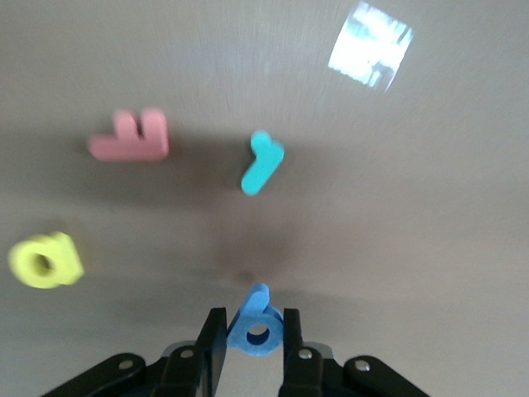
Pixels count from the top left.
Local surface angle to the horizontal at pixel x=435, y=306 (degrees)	0
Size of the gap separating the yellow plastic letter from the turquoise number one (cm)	8.7
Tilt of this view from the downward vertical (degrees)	15
